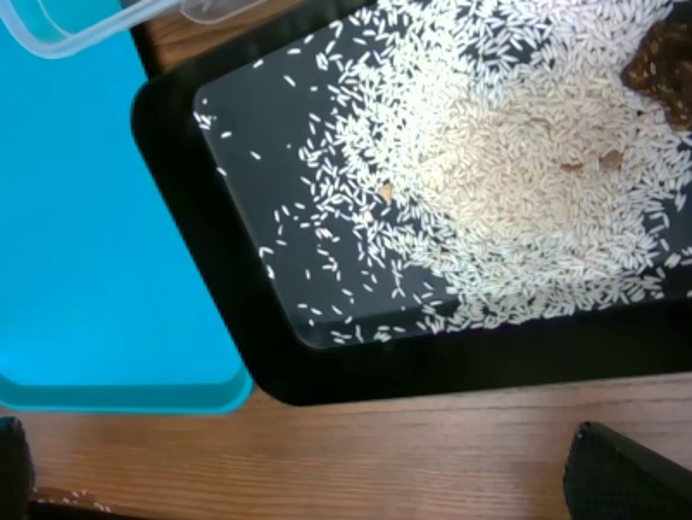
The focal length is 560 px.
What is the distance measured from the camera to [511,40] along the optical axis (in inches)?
9.12

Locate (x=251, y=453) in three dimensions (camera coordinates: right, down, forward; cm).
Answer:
(-6.9, 13.9, 40.1)

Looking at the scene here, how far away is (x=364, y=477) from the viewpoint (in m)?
0.37

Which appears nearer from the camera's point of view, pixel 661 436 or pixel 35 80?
pixel 661 436

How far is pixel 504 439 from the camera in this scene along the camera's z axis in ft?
1.06

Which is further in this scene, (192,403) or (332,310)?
(192,403)

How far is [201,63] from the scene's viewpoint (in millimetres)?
270

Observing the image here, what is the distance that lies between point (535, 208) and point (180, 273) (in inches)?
8.35

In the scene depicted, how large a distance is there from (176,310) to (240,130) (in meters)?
0.14

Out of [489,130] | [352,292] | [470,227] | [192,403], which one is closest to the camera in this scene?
[489,130]

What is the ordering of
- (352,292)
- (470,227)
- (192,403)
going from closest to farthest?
1. (470,227)
2. (352,292)
3. (192,403)

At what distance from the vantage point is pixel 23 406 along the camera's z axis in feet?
1.45

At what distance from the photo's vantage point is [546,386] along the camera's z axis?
0.872 feet

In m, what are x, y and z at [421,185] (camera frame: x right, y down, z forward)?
(0.035, -0.035, 0.270)

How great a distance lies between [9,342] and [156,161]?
0.28 meters

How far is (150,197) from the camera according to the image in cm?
33.0

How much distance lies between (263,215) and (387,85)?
100 millimetres

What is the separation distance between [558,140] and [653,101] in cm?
3.6

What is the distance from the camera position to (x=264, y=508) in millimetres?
424

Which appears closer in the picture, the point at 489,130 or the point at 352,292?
the point at 489,130

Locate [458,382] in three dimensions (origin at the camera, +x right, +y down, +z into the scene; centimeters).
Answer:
(5.5, 6.1, 28.7)

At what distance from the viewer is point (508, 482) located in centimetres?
33.6

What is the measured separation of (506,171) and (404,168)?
4.6cm
